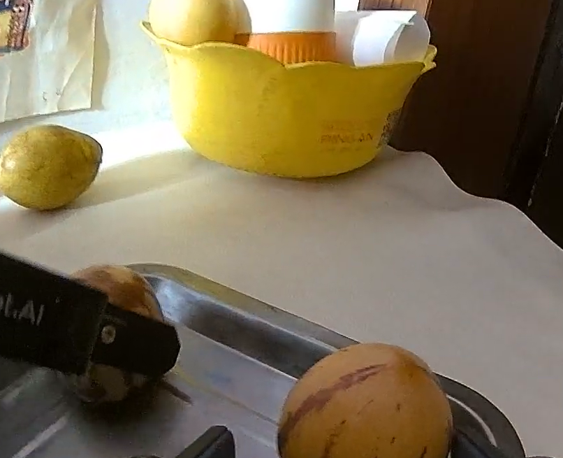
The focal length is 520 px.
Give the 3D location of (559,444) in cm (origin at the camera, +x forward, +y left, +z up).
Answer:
(18.2, -11.6, -8.7)

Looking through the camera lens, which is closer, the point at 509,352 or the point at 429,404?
the point at 429,404

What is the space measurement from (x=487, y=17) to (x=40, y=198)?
0.415 m

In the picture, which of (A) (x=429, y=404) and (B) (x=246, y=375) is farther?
(B) (x=246, y=375)

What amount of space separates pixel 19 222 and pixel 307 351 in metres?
0.209

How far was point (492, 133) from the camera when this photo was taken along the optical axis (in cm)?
54.1

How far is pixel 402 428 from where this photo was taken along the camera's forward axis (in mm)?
125

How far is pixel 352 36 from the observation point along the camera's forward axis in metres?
0.367

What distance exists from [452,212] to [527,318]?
0.114 meters

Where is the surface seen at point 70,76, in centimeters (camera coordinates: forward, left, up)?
(39.7, 17.5, 13.0)

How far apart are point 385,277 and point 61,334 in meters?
0.206

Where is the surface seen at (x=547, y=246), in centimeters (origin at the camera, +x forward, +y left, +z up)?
(33.3, -18.5, -0.8)

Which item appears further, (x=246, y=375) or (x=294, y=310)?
(x=294, y=310)

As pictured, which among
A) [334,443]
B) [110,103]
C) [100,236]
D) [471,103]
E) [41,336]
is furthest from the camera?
[471,103]

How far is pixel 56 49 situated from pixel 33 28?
0.029 m

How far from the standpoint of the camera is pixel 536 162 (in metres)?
0.584

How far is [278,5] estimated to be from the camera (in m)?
0.328

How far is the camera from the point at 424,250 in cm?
30.8

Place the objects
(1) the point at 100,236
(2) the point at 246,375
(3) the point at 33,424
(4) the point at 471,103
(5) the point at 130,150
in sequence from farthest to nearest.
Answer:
(4) the point at 471,103, (5) the point at 130,150, (1) the point at 100,236, (2) the point at 246,375, (3) the point at 33,424

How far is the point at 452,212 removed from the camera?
1.182 ft

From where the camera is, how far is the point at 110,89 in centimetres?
42.7

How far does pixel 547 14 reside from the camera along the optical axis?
0.497 meters
